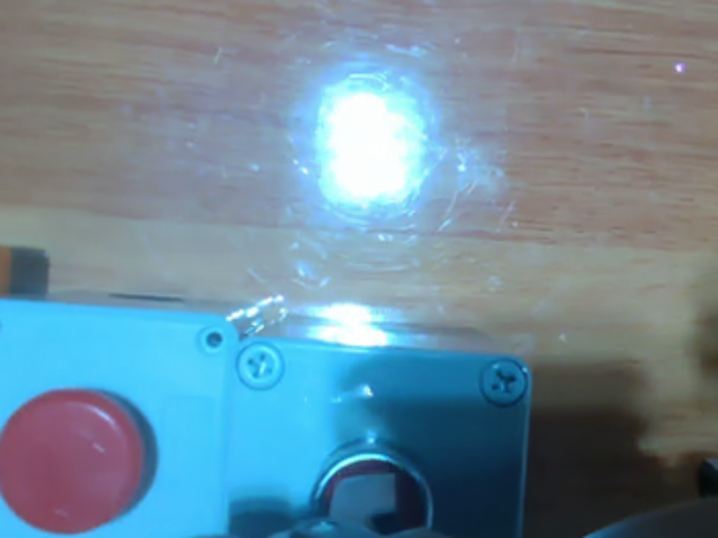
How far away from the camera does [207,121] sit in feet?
1.021

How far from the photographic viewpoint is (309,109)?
31.1 cm

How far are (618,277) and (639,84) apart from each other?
0.065 m

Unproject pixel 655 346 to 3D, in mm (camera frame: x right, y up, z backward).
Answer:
(100, -26, -310)

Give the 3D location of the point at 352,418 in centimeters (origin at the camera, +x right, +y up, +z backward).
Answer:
(-0.1, -3.6, -22.5)

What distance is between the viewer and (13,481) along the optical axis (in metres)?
0.223

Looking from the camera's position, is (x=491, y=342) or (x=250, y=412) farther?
(x=491, y=342)

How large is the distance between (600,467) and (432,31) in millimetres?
157

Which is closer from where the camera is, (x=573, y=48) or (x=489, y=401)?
(x=489, y=401)

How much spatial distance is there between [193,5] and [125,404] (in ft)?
0.464

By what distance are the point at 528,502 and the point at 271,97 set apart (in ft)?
0.529

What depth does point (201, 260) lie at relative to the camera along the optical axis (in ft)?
1.022

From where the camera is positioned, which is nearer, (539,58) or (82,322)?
(82,322)

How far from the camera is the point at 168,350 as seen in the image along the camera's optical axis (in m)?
0.243

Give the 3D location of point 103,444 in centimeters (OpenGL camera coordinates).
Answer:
(-6.1, -4.2, -22.4)

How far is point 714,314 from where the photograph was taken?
1.017 feet

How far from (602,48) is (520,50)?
0.028 m

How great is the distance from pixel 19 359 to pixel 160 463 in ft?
0.148

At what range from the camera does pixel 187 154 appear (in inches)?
12.26

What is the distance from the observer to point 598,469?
0.310m

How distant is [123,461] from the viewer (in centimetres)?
22.5
